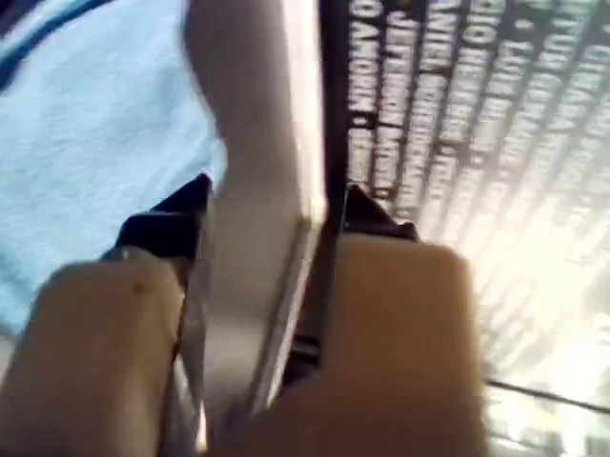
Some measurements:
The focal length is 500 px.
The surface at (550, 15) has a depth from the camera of 55.3 cm.
